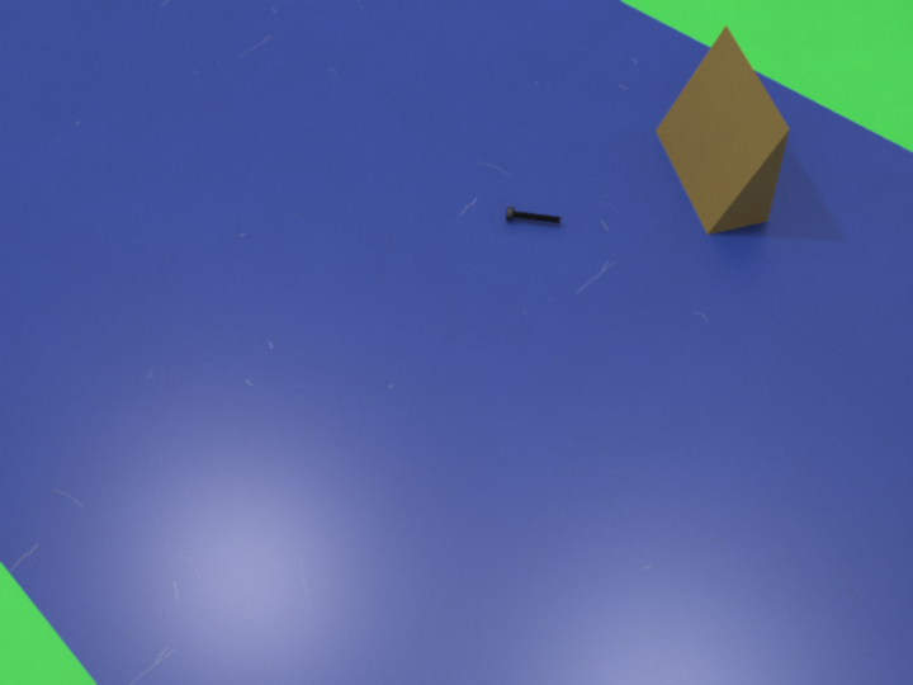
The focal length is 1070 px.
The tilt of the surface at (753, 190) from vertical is 0°.
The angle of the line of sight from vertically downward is 36°.
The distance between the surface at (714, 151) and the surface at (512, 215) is 3.3 inches.
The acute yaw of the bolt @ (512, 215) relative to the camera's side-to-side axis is 14°.
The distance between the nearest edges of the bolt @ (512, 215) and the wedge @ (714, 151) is 2.1 inches.
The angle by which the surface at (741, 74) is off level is 63°.
